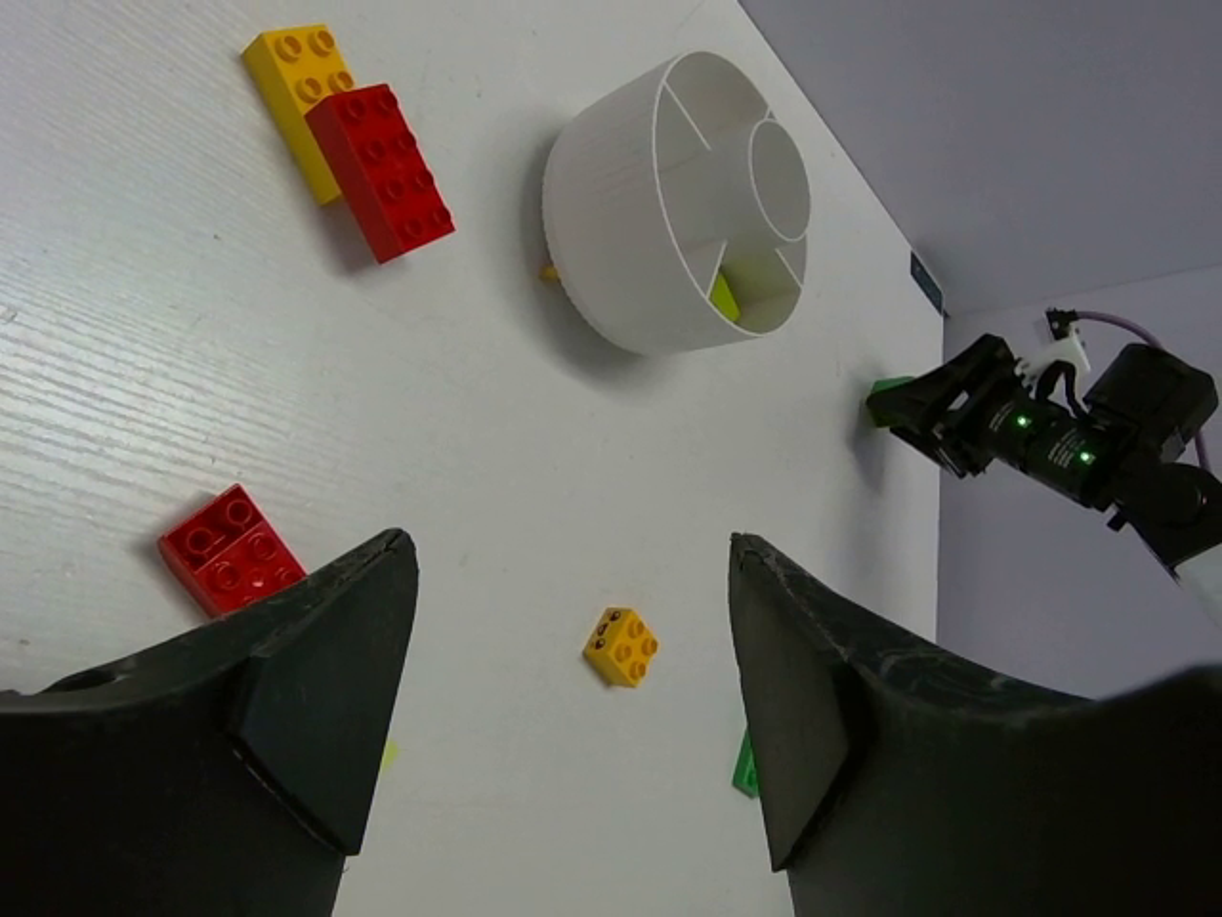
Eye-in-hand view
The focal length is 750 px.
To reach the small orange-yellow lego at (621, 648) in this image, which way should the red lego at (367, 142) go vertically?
down
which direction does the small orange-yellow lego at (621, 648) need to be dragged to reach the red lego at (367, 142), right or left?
left
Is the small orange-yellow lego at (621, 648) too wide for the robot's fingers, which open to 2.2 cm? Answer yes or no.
Yes
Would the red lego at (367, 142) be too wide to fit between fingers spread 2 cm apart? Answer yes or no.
Yes
